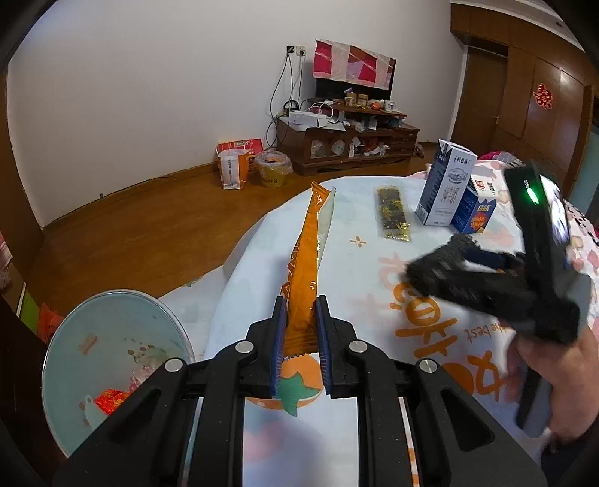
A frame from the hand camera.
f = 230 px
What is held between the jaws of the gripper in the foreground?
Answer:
An orange packet
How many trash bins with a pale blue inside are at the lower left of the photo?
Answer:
There is one.
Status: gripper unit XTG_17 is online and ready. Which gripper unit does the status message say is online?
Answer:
The gripper unit that is online is XTG_17.
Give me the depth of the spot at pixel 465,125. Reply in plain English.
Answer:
Depth: 110.1 inches.
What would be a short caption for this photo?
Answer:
Gripper tidying a living room table
